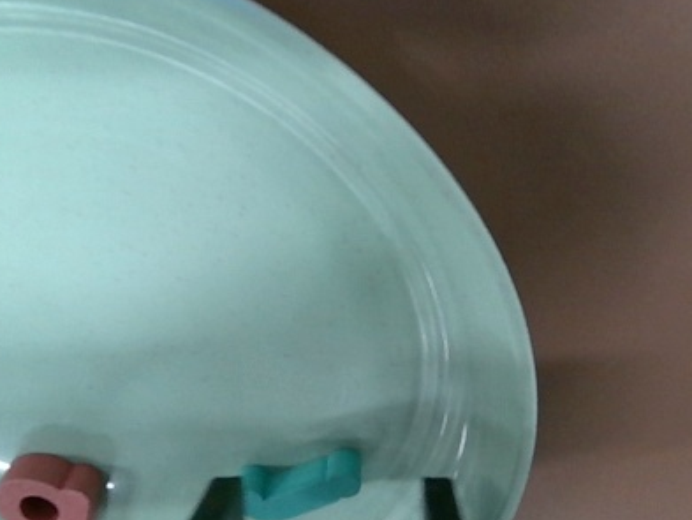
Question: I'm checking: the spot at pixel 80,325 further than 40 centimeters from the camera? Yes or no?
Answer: No

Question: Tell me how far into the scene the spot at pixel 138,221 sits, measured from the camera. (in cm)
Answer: The spot at pixel 138,221 sits about 14.2 centimeters away.

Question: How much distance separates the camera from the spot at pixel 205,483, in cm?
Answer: 17.8 centimeters or so.

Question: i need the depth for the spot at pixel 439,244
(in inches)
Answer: I'd say 5.0 inches.

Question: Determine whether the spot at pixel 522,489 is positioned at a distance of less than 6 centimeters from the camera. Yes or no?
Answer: No

